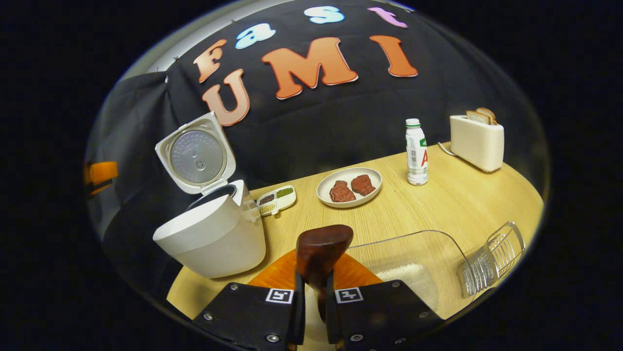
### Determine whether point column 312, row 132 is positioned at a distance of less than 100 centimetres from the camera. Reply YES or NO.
YES

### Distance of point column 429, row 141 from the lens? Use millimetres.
580 millimetres

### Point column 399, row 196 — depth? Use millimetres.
365 millimetres

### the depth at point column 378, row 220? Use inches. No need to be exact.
13 inches

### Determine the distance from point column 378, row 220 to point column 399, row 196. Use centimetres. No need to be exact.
11 centimetres

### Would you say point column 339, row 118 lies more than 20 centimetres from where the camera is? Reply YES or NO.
YES

